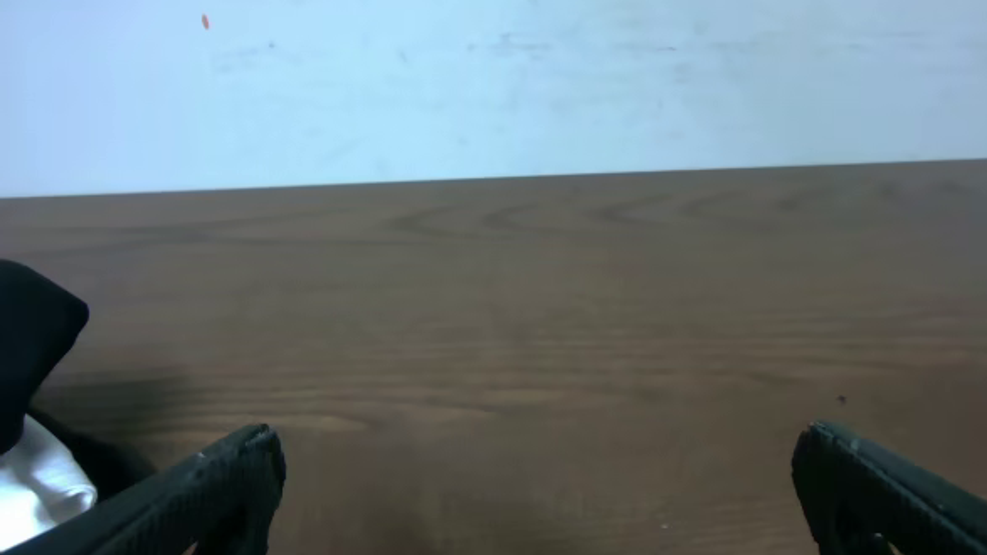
Q1. distance gripper fingertips→the white garment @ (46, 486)? Round it. Tell me briefly.
A1. Around 21 centimetres to the white garment.

Q2. 20 centimetres forward along the gripper axis — would that still leave it short of the black cloth @ (42, 313)? Write 1 for yes and 0 for no.
A2. 0

Q3. What direction, left or right, puts the gripper in line with the black cloth @ (42, 313)? Answer in a sentence.
A3. The answer is left.

